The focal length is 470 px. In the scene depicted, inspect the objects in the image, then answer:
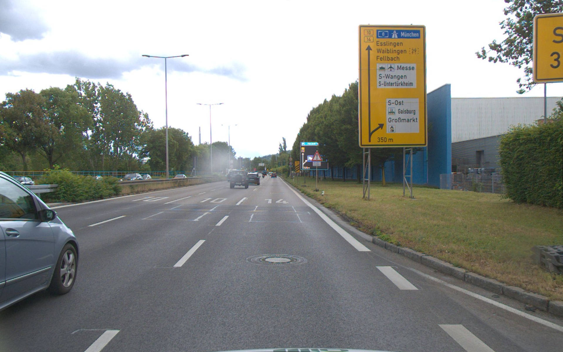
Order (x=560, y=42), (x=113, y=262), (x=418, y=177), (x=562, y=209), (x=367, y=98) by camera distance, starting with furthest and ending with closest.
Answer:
(x=418, y=177) > (x=367, y=98) > (x=562, y=209) > (x=113, y=262) > (x=560, y=42)

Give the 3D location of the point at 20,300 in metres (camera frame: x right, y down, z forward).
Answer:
(-2.70, 1.24, 4.82)

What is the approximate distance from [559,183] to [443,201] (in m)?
6.21

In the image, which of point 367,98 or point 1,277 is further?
point 367,98

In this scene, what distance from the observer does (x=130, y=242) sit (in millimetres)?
9965

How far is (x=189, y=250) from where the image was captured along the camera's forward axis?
918 centimetres

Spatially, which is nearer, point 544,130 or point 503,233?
point 503,233

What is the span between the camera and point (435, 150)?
4470 cm

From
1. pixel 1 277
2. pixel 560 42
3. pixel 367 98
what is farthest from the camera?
pixel 367 98

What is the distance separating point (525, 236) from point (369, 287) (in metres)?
4.56

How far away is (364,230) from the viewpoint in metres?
13.0

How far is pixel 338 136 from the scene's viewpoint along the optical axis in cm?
4478

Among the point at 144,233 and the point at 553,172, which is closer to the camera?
the point at 144,233

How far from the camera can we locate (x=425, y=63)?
2254 cm

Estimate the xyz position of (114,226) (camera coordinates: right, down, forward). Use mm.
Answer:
(-4641, 1380, 12809)

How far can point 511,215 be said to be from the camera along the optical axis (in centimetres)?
1377

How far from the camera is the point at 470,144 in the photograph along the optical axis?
61915 millimetres

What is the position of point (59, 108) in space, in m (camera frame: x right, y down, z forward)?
(-33.19, -9.07, 69.29)

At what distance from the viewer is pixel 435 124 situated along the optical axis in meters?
44.5

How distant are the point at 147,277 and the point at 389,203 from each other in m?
14.4

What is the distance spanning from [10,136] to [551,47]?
6351 cm

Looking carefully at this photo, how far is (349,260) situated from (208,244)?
3256 millimetres

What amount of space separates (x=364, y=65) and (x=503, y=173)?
7880 millimetres
